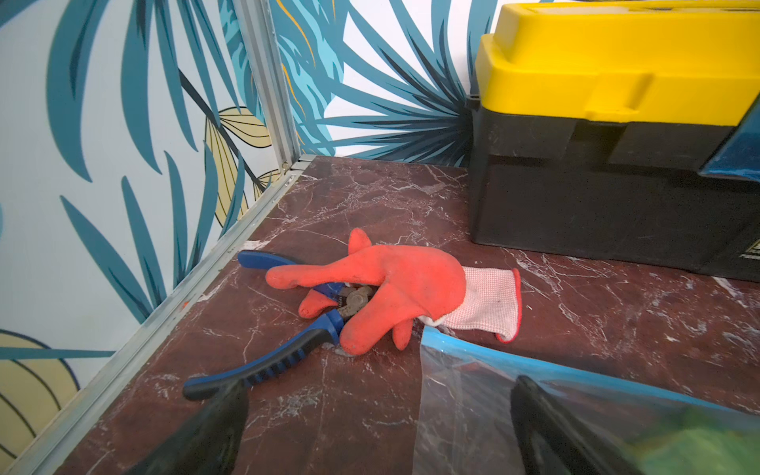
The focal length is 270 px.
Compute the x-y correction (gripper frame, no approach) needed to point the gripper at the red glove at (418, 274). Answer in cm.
3.2 right, 3.5 down
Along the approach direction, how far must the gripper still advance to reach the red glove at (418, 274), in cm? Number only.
11.7
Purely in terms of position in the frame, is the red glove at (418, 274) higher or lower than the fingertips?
higher
